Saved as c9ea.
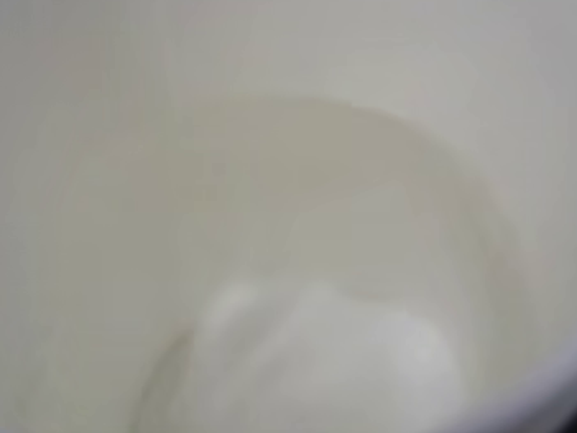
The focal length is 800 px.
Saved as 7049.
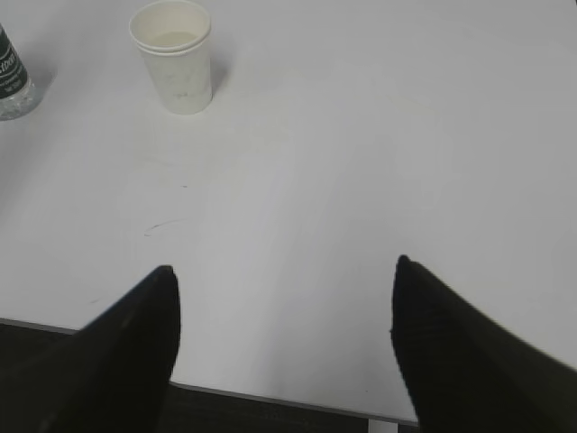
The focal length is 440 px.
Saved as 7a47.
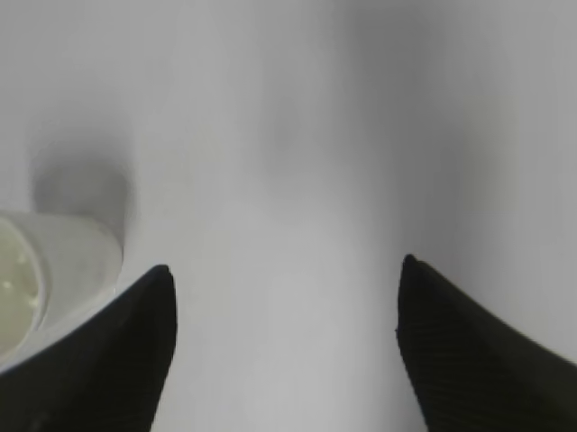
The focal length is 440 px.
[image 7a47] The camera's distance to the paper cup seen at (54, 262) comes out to 20.9 cm.
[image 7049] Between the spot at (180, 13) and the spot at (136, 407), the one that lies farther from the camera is the spot at (180, 13).
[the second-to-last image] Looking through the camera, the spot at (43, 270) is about 35.6 cm away.
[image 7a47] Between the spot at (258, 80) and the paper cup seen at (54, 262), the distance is 15.1 cm.
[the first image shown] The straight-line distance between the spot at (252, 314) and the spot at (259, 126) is 4.0 cm.
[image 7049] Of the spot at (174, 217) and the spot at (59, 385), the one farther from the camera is the spot at (174, 217).
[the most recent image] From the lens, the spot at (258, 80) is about 27.2 cm away.
